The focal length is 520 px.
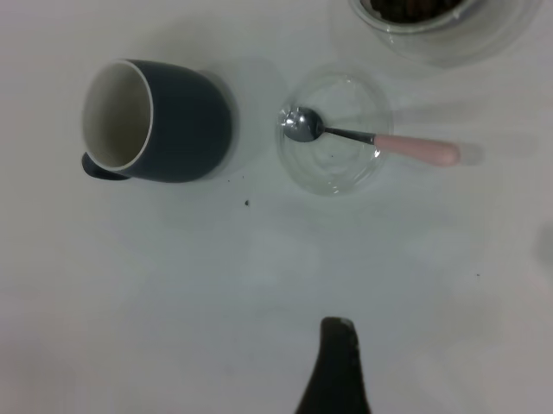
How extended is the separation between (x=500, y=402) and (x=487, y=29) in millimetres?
232

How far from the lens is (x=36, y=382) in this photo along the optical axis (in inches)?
23.83

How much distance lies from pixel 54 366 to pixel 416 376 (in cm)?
41.0

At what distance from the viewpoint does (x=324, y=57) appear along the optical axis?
39.1 centimetres

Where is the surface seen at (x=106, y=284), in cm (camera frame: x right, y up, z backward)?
(-16.6, -7.3, -53.1)

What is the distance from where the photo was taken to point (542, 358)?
315 mm

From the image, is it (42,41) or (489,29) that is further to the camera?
(42,41)

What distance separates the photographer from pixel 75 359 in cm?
56.4

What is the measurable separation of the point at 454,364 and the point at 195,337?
0.735 feet

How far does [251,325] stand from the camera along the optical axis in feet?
1.423

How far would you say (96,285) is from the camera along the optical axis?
1.771 ft

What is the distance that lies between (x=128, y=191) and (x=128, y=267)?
7.5cm

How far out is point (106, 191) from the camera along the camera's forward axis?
527 millimetres

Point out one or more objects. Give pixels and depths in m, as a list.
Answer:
- cup lid (333, 164): 0.388 m
- grey cup (155, 121): 0.361 m

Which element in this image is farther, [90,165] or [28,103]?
[28,103]

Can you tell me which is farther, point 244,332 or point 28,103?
point 28,103

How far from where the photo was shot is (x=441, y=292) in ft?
1.137

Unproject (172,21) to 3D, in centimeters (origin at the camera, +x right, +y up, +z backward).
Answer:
(-8.9, 17.0, -47.2)
